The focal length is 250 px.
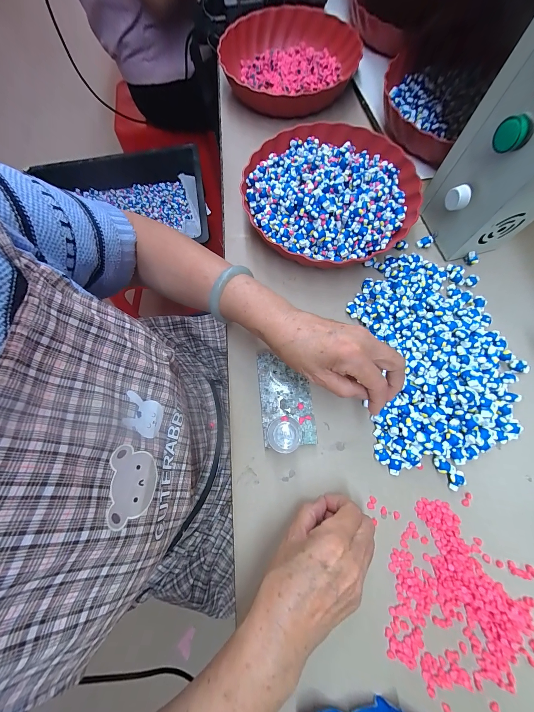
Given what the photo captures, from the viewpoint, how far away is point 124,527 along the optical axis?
172 millimetres

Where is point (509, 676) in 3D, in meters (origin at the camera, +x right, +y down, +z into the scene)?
(0.230, 0.303, 0.241)

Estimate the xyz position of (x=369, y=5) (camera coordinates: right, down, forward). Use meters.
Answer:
(0.194, -0.663, 0.481)

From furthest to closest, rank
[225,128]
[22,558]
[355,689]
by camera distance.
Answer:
[225,128] > [355,689] > [22,558]

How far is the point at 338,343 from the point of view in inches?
8.68

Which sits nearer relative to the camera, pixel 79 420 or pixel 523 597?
pixel 79 420

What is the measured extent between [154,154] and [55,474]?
0.92 meters

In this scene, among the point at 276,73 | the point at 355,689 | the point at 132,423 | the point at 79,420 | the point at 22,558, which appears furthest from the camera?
the point at 276,73

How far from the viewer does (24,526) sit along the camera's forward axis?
13.3 centimetres

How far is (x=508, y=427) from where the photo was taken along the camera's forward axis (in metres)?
0.29

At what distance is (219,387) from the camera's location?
440 millimetres

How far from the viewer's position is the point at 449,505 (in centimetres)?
28.3

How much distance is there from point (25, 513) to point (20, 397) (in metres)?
0.06

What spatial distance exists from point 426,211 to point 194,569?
616 mm

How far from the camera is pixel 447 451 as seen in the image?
0.948ft

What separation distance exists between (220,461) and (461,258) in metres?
0.46

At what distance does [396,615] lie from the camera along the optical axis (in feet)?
0.84

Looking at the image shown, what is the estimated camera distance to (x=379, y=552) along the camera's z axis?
27.2cm

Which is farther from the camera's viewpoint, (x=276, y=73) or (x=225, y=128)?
(x=225, y=128)

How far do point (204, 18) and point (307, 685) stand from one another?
1.17 m

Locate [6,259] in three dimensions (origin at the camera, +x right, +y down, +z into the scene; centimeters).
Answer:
(-16.8, -6.3, 16.4)

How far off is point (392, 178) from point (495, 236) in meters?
0.17

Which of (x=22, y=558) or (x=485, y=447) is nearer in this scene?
(x=22, y=558)
